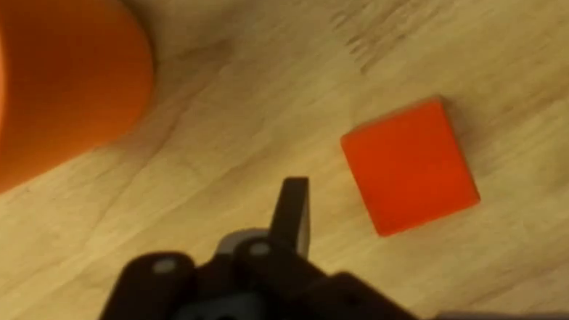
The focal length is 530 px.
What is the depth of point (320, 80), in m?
0.18
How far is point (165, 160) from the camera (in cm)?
19.6
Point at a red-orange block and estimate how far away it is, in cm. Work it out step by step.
Location: (408, 167)
Opposite edges: (388, 116), (429, 220)
Apparent size = √((429 − 388)² + (220 − 116)²) = 112 px
Physical size ≈ 3.3 cm
Depth = focal length × physical size ÷ apparent size = 530 × 3.3 ÷ 112 = 15.6 cm
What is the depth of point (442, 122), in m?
0.15
